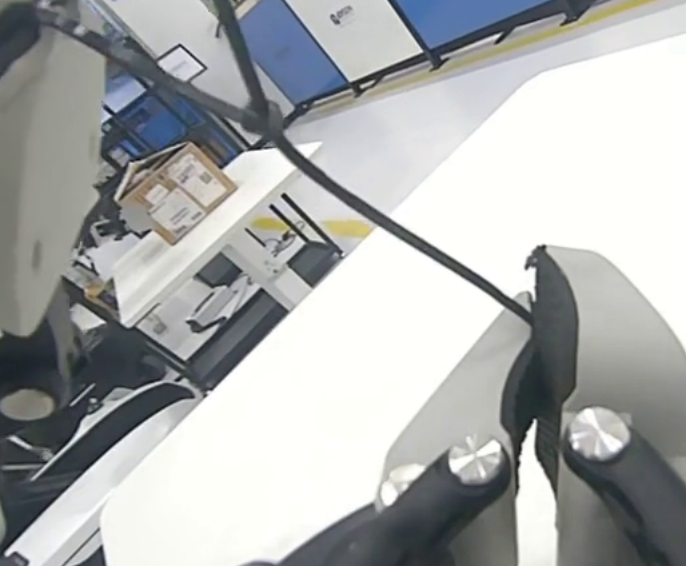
more distant of the point at [152, 490] / the point at [266, 44]: the point at [266, 44]
dist the point at [327, 82] to the point at [339, 418]: 15.8ft
camera depth of the point at [562, 2]: 9.4ft
the point at [339, 418] z distance from camera: 1.3ft
deeper object, the point at [509, 280] vs the point at [104, 458]: the point at [104, 458]
